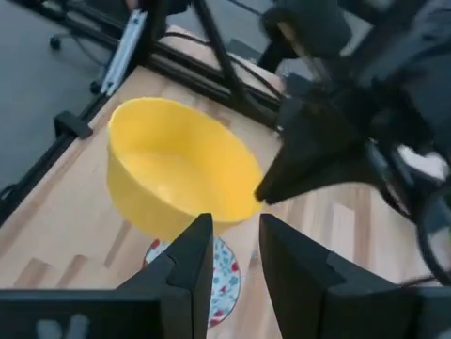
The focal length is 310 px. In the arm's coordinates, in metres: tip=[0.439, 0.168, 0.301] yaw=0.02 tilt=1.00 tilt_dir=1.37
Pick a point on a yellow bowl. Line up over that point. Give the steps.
Yellow bowl: at (185, 172)
Spot straight below the gripper: (127, 329)
Offset right in the picture ≈ 0.008 m
Offset up in the picture ≈ 0.092 m
Picture right, in the arm's axes = (cos(yaw), sin(yaw)) = (cos(0.02), sin(0.02)) = (1.000, 0.020)
Picture up, in the arm's axes = (-sin(yaw), cos(yaw)) = (-0.020, 1.000)
Move = offset right · picture right + offset up · picture up = 0.008 · (1.000, 0.020) + 0.092 · (-0.020, 1.000) = (0.006, 0.092) m
Target = tip + move = (0.439, 0.168) + (0.006, 0.092) = (0.445, 0.260) m
Distance to move = √(0.006² + 0.092²) = 0.092 m
Lined up before the move (within 0.02 m)? 0.092 ≥ 0.02, so no
